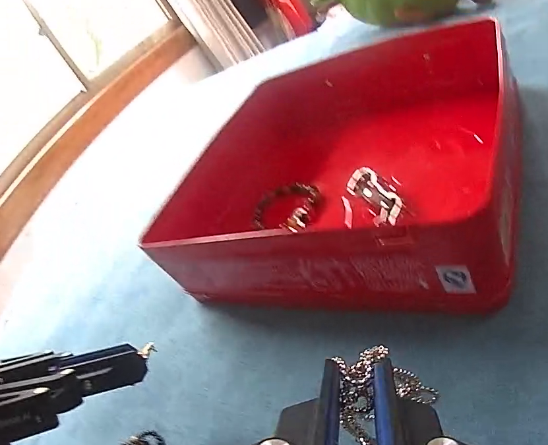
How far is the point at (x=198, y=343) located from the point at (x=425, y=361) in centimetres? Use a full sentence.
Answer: In the real scene, the point at (x=198, y=343) and the point at (x=425, y=361) are separated by 16.9 cm, point to point.
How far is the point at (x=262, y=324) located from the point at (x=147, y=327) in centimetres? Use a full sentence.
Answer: In the real scene, the point at (x=262, y=324) and the point at (x=147, y=327) are separated by 13.1 cm, point to point.
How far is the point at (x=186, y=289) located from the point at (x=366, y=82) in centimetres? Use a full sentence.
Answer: In the real scene, the point at (x=186, y=289) and the point at (x=366, y=82) are separated by 24.5 cm, point to point.
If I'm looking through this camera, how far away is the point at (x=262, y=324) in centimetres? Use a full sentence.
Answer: Seen from the camera, the point at (x=262, y=324) lies at a depth of 26.1 cm.
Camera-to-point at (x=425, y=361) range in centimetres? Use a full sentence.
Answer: From the lens, the point at (x=425, y=361) is about 17.9 cm away.
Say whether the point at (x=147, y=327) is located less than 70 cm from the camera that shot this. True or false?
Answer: true
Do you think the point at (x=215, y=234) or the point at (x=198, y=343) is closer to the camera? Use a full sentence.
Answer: Comparing the point at (x=215, y=234) and the point at (x=198, y=343), the smaller distance from the camera belongs to the point at (x=198, y=343).
